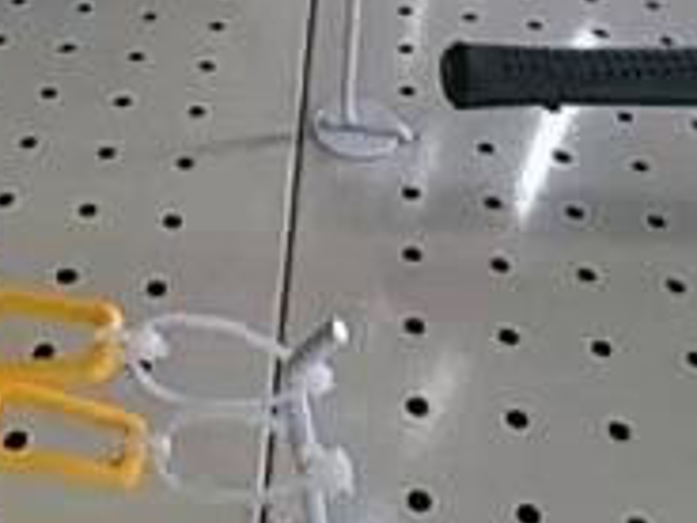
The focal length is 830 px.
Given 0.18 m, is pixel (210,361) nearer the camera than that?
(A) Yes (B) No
B
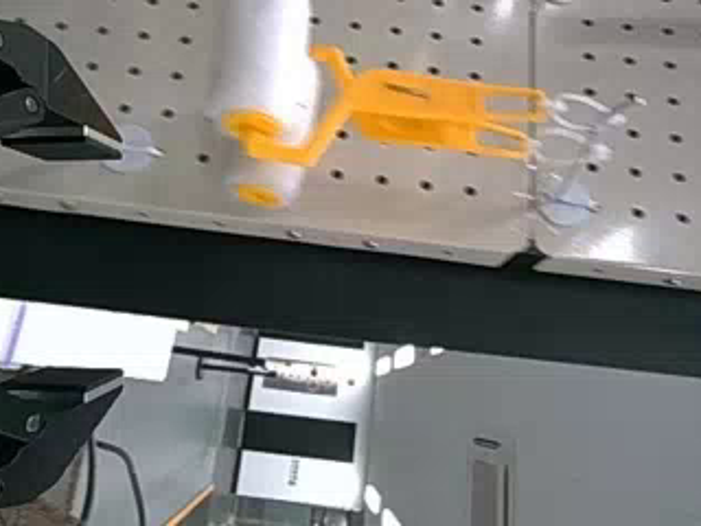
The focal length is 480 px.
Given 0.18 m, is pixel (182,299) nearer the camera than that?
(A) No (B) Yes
A
